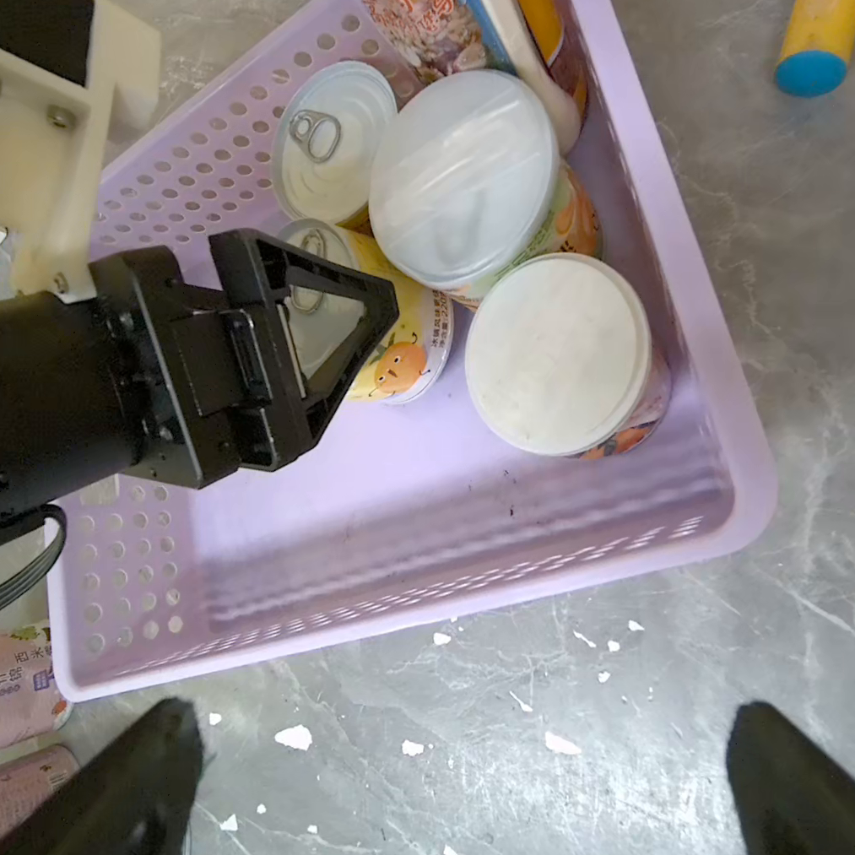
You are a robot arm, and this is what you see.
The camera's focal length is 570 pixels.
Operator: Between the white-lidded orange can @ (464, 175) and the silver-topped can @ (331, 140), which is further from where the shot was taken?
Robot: The silver-topped can, by depth.
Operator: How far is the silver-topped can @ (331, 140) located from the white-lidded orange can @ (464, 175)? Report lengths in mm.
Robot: Just about 101 millimetres.
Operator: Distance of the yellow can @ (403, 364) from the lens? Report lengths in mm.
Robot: It's about 266 millimetres away.
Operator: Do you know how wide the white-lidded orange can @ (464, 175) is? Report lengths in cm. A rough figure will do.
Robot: Something like 8 centimetres.
